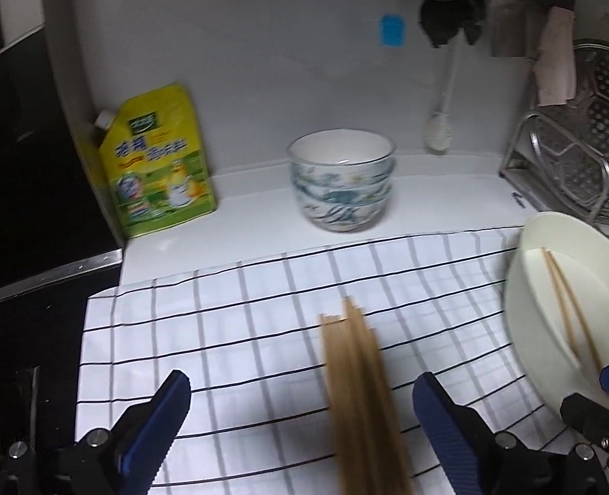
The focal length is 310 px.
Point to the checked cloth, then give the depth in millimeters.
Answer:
[225,336], 272 millimeters

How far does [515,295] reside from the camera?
10.42 inches

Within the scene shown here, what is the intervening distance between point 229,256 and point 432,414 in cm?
29.8

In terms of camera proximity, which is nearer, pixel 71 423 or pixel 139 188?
pixel 71 423

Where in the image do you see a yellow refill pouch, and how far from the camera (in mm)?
(157, 159), 347 mm

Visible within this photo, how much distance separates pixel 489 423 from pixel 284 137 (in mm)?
410

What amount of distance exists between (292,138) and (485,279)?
1.012 ft

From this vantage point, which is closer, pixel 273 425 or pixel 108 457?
pixel 108 457

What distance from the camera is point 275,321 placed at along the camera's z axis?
0.285m

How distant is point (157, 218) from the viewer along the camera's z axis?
0.373 m

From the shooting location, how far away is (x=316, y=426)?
21.7 cm

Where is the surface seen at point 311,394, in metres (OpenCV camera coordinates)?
(0.006, 0.120, 0.237)

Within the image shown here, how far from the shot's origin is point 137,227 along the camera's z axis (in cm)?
37.1

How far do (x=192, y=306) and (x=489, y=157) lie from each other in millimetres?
569

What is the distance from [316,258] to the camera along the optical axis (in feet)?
1.070

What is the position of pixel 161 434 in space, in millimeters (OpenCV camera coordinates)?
(-45, 56, 76)

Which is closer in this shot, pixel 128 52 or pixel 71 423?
pixel 71 423

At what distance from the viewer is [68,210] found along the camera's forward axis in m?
0.285

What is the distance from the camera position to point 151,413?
7.5cm
